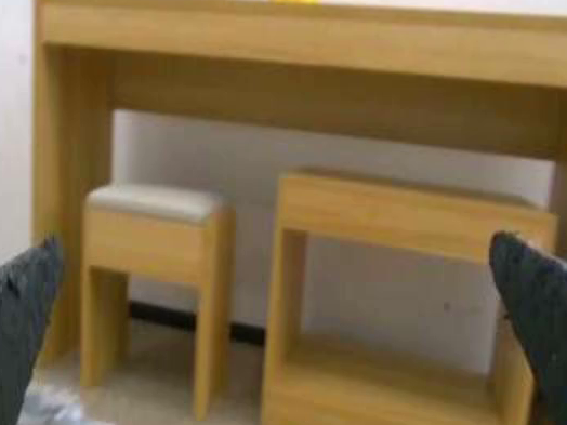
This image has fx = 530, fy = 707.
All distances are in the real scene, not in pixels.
Between point 344,420 and point 459,321, the distance is 0.6 m.
Between point 342,318 and point 271,332, the distance is 0.5 m.
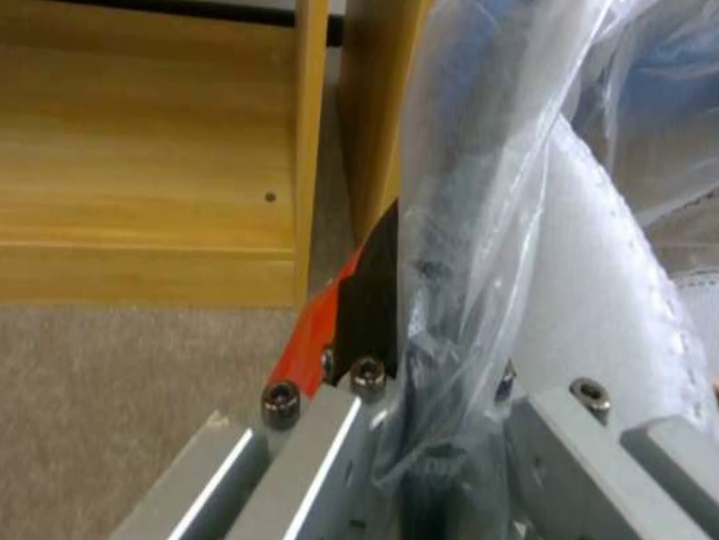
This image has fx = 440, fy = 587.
Between point 241,211 and point 555,486, the distance is 0.5 m.
Between point 285,248 and point 82,48, the distance is 0.4 m.
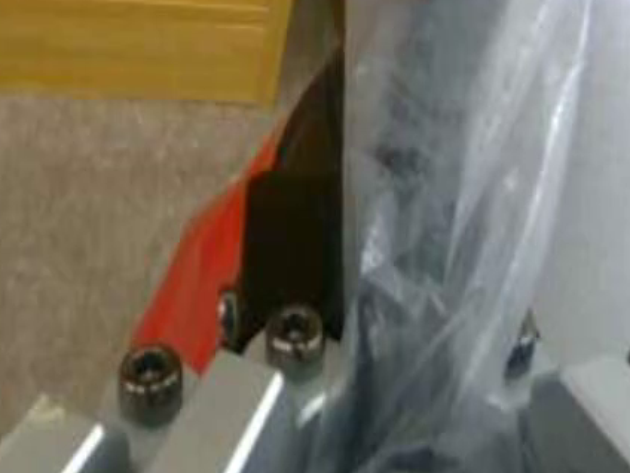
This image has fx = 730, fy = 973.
Between point 109,42 and point 159,189, the distance is 0.1 m.
Between point 78,64 and point 149,174, the distance is 0.1 m.
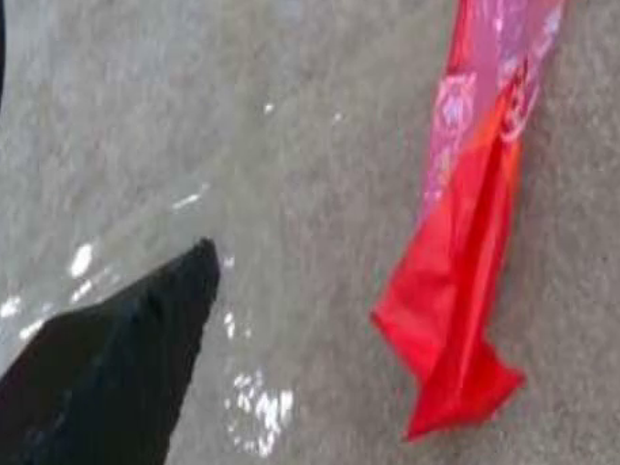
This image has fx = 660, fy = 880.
Between point 490,354 and point 394,3, the distance is 0.2 m.
Between point 569,346 and point 200,138, the distance is 0.3 m.
